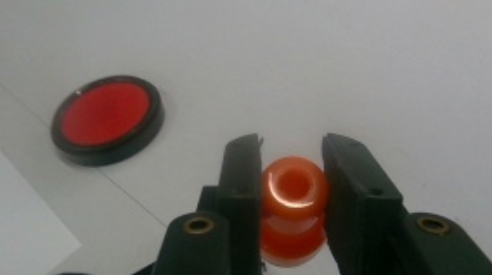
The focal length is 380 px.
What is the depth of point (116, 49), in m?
0.30
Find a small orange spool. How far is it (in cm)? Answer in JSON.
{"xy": [293, 180], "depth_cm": 9.2}
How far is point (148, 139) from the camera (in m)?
0.23
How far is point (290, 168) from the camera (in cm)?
9.2
